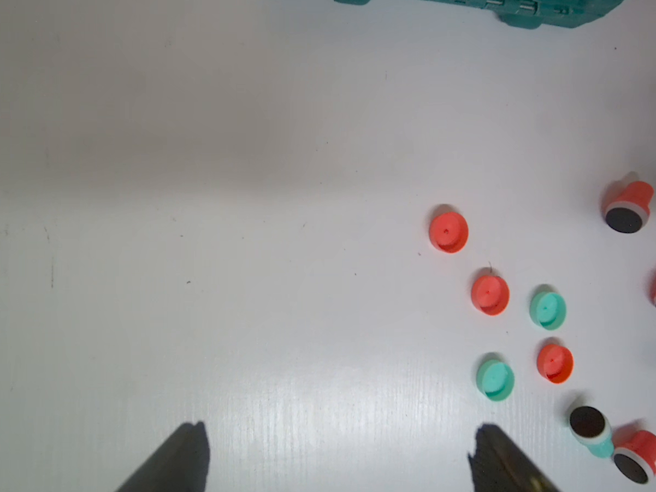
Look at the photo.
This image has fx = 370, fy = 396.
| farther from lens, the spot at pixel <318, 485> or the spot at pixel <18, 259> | the spot at pixel <318, 485> |
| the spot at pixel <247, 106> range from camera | 22.2 centimetres |
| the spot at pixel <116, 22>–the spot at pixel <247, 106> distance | 8.1 centimetres |
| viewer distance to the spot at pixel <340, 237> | 23.7 centimetres |
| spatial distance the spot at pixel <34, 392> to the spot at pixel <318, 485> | 17.3 centimetres |
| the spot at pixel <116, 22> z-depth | 20.5 centimetres |
